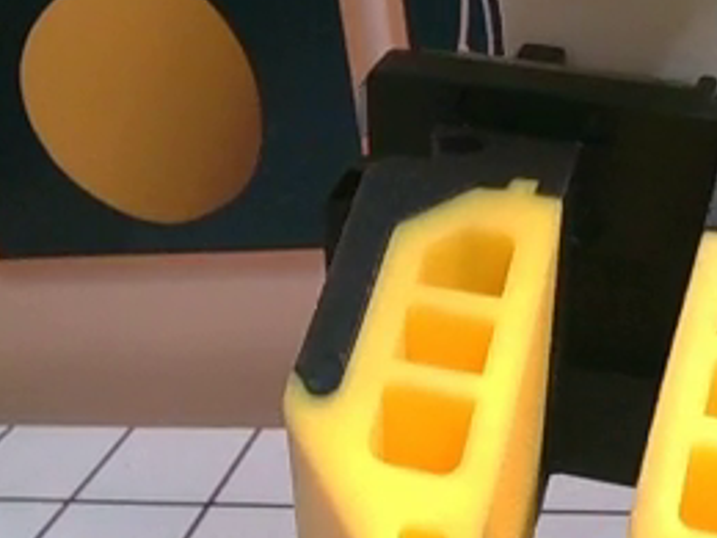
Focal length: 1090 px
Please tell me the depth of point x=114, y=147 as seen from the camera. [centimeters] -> 82.2cm
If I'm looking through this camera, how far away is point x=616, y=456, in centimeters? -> 17.4cm
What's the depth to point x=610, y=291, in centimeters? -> 16.1cm
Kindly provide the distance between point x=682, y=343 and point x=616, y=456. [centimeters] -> 5.9cm
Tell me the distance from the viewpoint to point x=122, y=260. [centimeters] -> 85.7cm
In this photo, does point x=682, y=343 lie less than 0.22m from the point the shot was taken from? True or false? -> true
